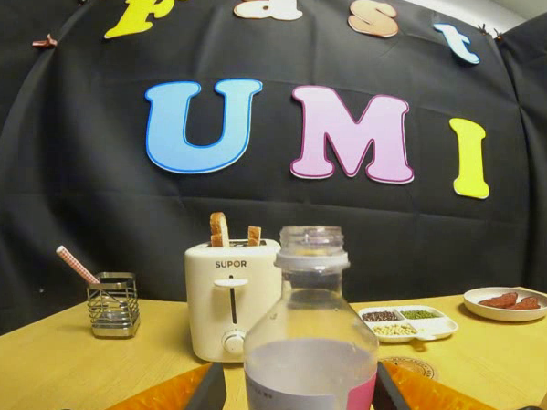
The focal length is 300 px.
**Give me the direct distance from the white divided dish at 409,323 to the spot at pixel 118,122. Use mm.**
823

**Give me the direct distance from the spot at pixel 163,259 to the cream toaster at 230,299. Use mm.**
387

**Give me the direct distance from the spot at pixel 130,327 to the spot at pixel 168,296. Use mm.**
260

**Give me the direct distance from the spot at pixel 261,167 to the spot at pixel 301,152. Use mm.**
107

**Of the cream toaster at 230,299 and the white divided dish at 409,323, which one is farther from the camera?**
white divided dish

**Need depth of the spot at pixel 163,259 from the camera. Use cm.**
64.4

